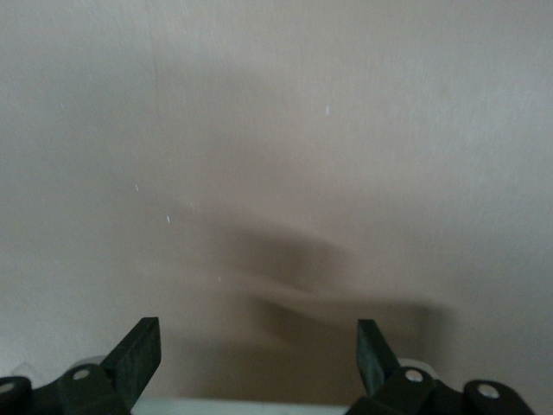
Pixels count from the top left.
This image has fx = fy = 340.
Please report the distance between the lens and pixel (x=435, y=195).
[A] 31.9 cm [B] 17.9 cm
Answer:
[B] 17.9 cm
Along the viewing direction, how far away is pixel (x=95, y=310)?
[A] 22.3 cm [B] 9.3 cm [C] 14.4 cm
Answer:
[A] 22.3 cm
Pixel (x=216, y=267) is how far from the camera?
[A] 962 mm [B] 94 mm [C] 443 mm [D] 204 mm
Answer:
[D] 204 mm
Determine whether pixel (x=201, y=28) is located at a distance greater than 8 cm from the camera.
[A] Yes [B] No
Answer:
[A] Yes
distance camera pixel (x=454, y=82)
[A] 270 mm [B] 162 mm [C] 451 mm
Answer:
[B] 162 mm
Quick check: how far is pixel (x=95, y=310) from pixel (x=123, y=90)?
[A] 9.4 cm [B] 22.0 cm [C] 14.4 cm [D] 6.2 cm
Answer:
[C] 14.4 cm
